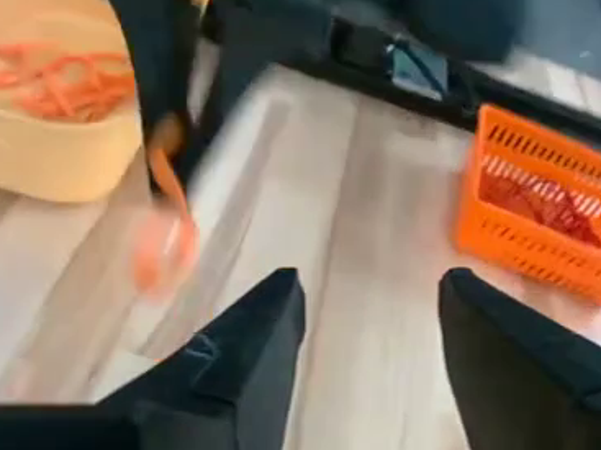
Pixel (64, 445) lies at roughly 3.5 cm from the camera.
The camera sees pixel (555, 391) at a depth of 6.3 cm.
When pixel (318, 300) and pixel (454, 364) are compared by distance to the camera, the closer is pixel (454, 364).
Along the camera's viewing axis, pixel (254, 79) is 16.1 cm out.
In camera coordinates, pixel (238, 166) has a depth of 37.3 cm.
